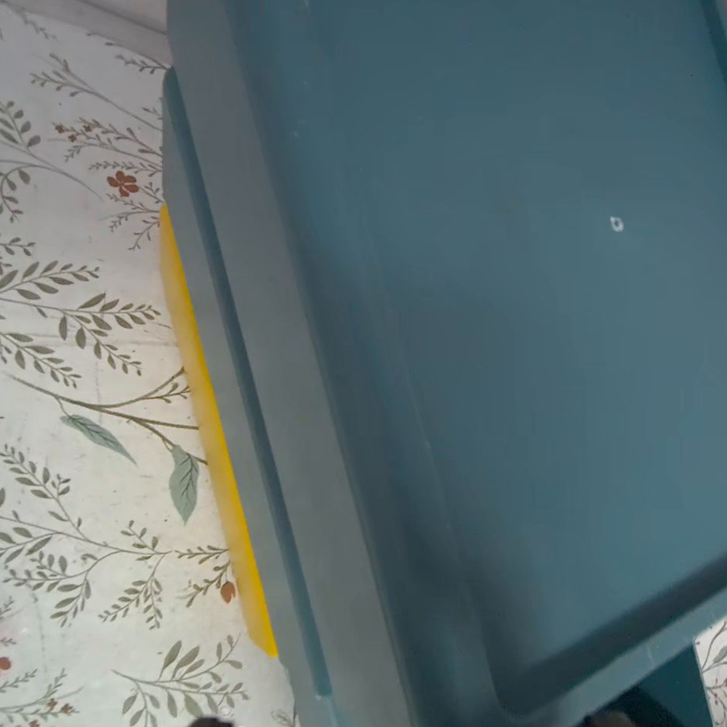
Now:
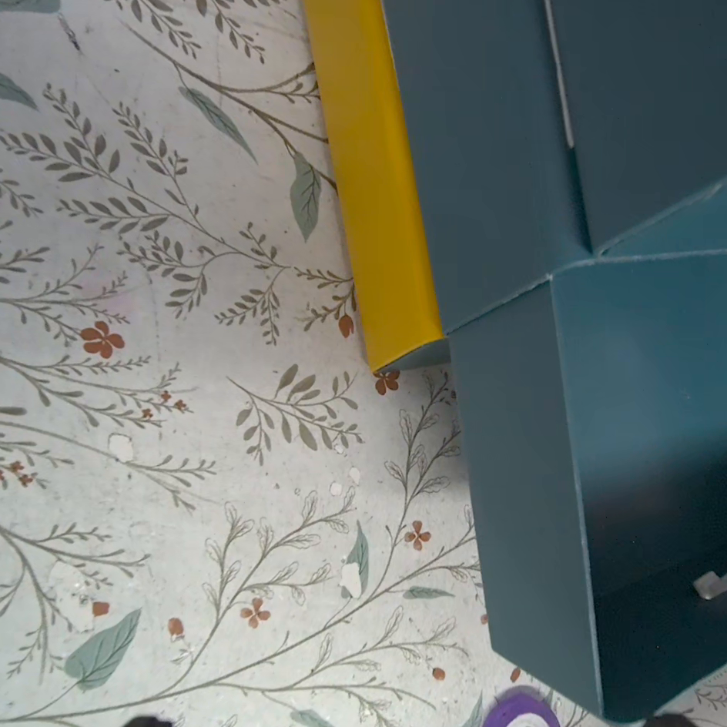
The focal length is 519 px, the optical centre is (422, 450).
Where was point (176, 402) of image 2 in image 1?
[63, 706]
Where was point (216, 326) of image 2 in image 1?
[100, 624]
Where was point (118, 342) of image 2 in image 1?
[5, 664]
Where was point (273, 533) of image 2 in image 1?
out of view
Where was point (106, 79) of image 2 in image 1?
out of view
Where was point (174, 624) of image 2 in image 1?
out of view
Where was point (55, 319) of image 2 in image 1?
out of view
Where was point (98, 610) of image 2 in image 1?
out of view
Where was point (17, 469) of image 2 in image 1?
out of view
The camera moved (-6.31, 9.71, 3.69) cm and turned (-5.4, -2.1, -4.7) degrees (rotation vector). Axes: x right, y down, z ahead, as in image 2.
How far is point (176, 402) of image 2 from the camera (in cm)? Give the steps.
Same point in image 1: (63, 706)
Lens distortion: small, but non-square pixels can throw off triangulation
Depth ≈ 22.5 cm
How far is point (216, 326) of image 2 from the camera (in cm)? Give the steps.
Same point in image 1: (100, 624)
Lens distortion: small, but non-square pixels can throw off triangulation
Depth ≈ 23.4 cm
